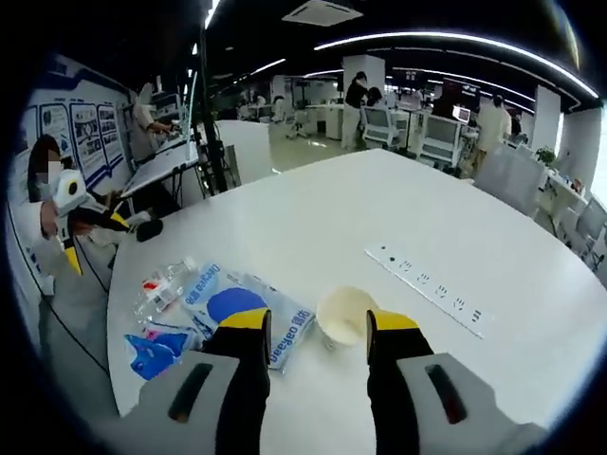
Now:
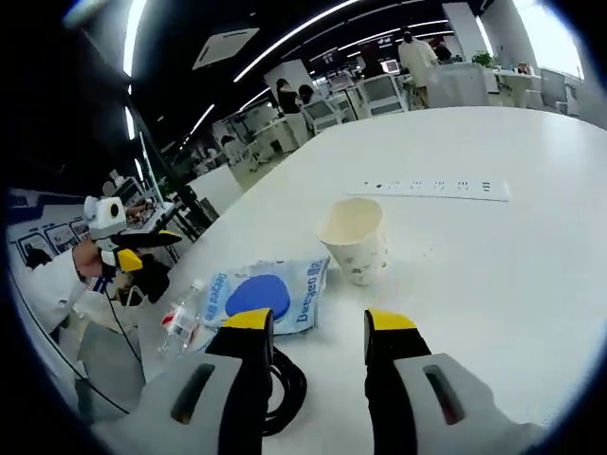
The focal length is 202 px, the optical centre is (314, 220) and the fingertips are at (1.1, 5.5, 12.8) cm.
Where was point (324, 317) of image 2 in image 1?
[290, 367]
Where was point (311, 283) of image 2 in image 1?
[291, 332]
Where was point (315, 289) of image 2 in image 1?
[292, 339]
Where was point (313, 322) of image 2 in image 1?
[279, 367]
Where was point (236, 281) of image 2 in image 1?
[226, 282]
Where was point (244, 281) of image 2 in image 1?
[233, 287]
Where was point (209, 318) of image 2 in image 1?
[188, 302]
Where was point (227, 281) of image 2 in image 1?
[217, 275]
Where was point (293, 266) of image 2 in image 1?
[283, 302]
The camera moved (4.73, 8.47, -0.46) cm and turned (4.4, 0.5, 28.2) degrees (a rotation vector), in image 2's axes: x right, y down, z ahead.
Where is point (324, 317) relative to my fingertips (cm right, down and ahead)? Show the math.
Match in image 1: (290, 367)
Lens distortion: too large to triangulate
Depth by eye ~ 20.7 cm
Right of the camera ~ 1.1 cm
Down from the camera ~ 10.8 cm
Offset = (right, down, depth) - fingertips = (1.1, 10.8, 20.7) - (1.1, 5.5, 12.8) = (0.0, 5.3, 7.9) cm
Would closing now pinch that exact spot? no
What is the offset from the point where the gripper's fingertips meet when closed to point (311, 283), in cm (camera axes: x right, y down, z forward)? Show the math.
Match in image 1: (291, 332)
Lens distortion: too large to triangulate
Depth by eye ~ 22.0 cm
Right of the camera ~ -0.4 cm
Down from the camera ~ 7.1 cm
Offset = (right, down, depth) - fingertips = (-0.4, 7.1, 22.0) - (1.1, 5.5, 12.8) = (-1.5, 1.6, 9.2) cm
Would closing now pinch that exact spot? no
